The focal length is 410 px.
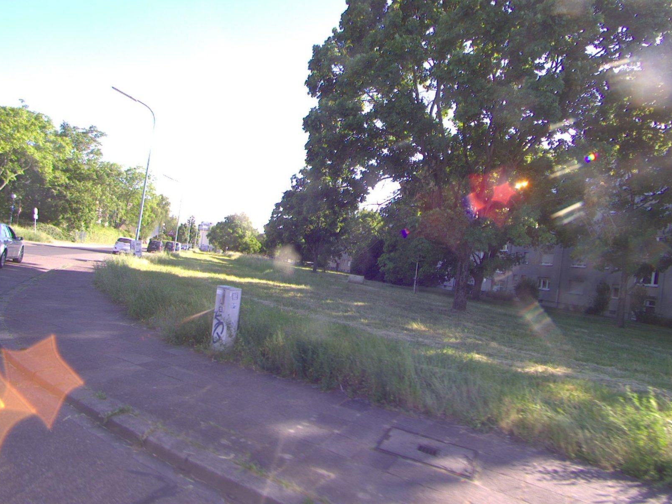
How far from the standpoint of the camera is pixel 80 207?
48.6 meters

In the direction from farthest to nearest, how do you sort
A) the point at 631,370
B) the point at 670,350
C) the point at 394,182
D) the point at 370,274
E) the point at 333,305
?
the point at 370,274 > the point at 394,182 > the point at 670,350 > the point at 333,305 > the point at 631,370

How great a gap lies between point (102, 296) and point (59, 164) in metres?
46.4

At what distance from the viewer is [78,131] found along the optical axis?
46.0 m

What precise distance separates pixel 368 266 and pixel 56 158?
3779 cm

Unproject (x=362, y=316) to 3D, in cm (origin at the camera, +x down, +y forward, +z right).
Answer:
(164, 1084, 69)

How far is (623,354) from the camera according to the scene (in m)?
10.9

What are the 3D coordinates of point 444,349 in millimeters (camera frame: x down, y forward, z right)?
(1661, 7293, 1927)

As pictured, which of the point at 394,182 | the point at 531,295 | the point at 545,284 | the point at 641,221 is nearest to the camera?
the point at 394,182

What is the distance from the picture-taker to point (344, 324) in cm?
843

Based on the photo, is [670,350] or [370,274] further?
[370,274]

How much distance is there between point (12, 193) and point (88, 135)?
37.5 feet

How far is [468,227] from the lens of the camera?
14554mm

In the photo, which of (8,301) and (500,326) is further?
(500,326)

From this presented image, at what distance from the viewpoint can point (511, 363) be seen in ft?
23.2

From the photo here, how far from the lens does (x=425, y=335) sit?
28.3 ft

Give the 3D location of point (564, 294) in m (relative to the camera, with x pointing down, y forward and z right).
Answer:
(4.35, 43.98, 24.25)

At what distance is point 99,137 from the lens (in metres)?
50.3

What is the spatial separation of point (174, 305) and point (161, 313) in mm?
407

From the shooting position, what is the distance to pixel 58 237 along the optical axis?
46.7m

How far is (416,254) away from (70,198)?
42981mm

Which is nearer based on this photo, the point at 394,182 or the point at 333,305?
the point at 333,305

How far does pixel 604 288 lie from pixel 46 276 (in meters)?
41.0
